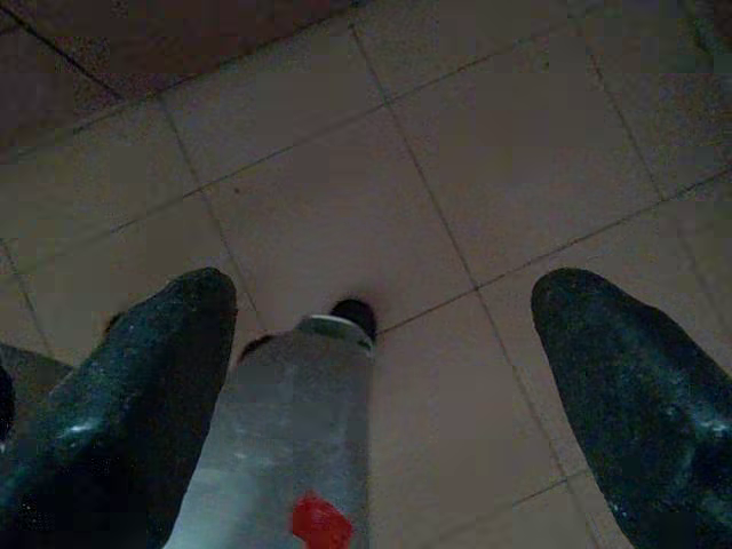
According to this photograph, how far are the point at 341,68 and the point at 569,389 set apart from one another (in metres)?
0.64

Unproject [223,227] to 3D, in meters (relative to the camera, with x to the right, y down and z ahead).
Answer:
(-0.197, -0.059, 0.640)

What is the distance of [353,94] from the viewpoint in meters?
0.64

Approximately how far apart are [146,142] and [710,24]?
30.41 inches

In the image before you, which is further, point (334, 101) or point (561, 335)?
point (334, 101)

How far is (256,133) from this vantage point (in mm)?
638

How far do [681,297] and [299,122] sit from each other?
1.910 ft

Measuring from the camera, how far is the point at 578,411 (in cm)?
8.0

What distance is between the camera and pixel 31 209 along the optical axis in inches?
25.25

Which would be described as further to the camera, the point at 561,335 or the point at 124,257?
the point at 124,257

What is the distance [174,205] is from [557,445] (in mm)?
623

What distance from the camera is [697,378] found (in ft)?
0.20

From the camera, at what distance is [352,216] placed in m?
0.64

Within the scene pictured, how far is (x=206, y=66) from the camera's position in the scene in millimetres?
606

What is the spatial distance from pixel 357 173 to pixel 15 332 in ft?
1.72

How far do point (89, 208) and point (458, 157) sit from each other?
0.51 meters

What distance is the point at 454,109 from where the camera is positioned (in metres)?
0.64

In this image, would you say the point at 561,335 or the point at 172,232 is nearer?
the point at 561,335

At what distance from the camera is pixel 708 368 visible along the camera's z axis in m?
0.06

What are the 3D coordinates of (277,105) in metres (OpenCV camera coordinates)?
(-0.123, -0.225, 0.637)

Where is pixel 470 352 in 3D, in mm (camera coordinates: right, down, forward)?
(144, 115, 639)
